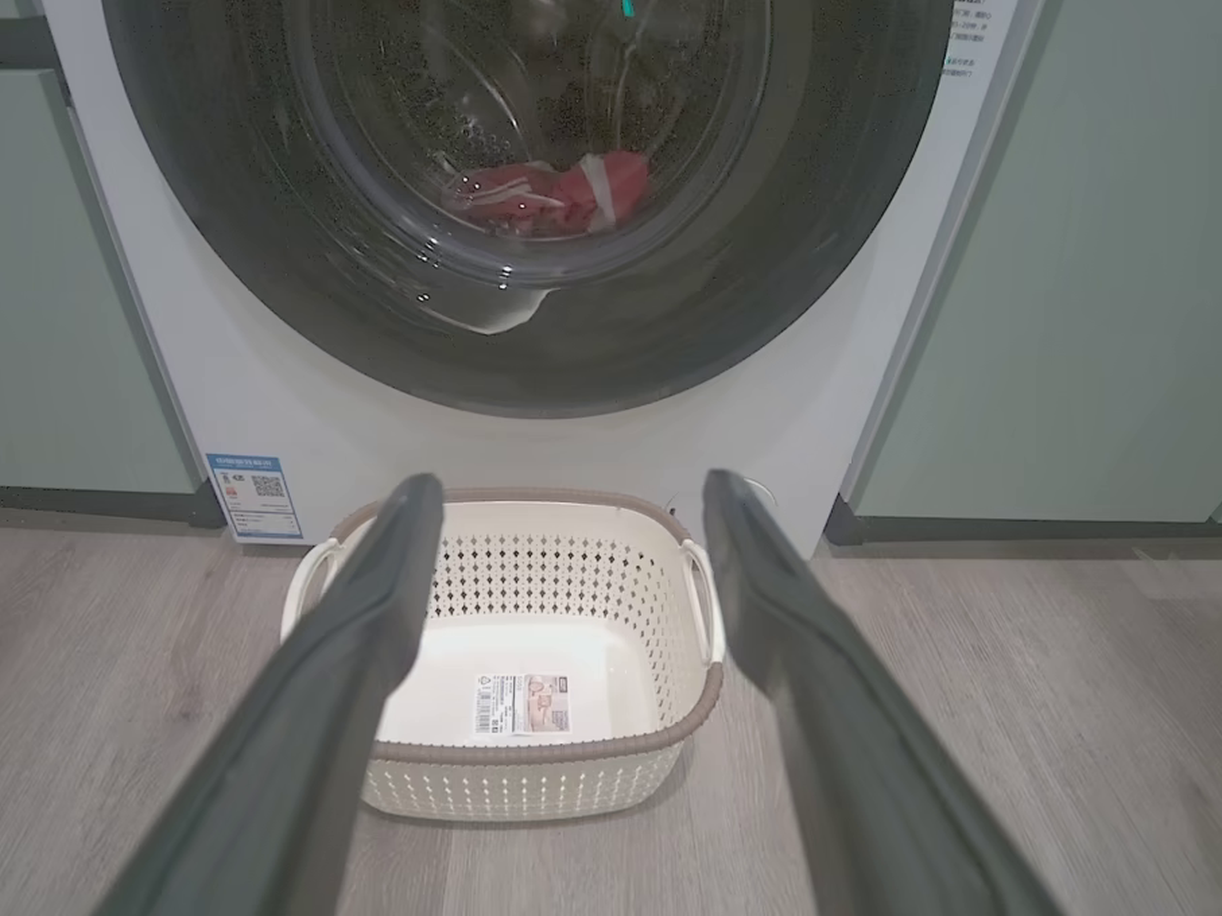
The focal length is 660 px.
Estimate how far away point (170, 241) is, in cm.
50.0
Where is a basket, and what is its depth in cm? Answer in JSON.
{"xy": [571, 617], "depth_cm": 67.6}
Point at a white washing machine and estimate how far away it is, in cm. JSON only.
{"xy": [535, 190], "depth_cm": 58.3}
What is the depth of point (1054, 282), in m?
0.55
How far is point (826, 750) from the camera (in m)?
0.06
